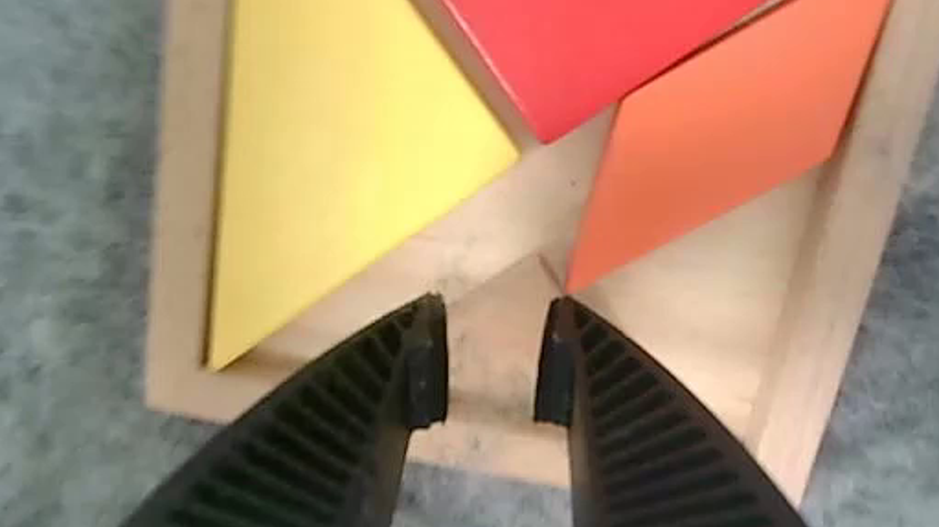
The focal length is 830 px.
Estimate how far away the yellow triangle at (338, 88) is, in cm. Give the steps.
True size ≈ 4.2 cm
Opposite edges: (224, 81), (479, 98)
Apparent size = √((479 − 224)² + (98 − 81)²) = 256 px
Distance from the camera = focal length × true size / apparent size = 830 × 4.2 / 256 = 13.6 cm
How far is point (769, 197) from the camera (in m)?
0.14
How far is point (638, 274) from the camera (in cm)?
14.8
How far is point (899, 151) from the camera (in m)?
0.13
